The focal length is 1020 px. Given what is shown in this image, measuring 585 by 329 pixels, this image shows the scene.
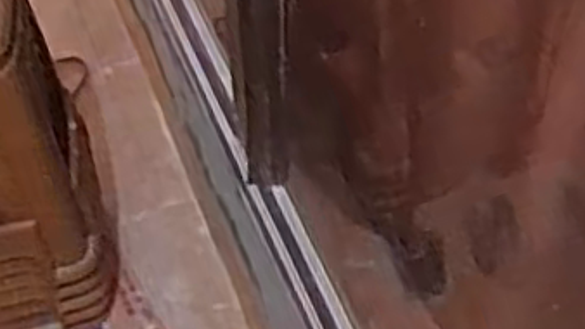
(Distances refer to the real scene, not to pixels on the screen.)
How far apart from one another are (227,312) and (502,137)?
0.557 m

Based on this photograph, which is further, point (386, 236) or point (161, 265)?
point (386, 236)

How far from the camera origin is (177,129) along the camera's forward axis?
164.8 cm

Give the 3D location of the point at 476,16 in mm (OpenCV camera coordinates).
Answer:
(303, -243, 1665)

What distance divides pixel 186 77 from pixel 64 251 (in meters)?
0.321

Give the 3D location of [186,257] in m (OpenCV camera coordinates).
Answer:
(-0.177, 0.153, 1.696)

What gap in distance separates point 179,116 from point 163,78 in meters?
0.067

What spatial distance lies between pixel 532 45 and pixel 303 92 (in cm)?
38.4

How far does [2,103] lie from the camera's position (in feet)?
4.179

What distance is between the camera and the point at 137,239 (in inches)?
67.83

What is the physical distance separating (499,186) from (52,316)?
0.786 m

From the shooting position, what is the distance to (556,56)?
5.428 ft

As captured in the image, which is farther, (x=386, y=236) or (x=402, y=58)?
(x=386, y=236)

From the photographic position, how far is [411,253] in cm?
185.9

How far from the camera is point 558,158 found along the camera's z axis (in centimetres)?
172.8

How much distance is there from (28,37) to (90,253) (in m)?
0.345

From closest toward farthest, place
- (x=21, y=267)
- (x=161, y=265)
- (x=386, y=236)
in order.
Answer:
(x=21, y=267) → (x=161, y=265) → (x=386, y=236)

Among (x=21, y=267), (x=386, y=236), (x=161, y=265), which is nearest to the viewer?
(x=21, y=267)

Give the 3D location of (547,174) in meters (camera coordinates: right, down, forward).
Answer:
(0.435, 0.016, 1.747)

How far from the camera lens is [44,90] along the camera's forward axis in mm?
1487

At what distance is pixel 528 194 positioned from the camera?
5.826 feet

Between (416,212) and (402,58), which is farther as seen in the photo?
(416,212)

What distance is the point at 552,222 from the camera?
5.785ft
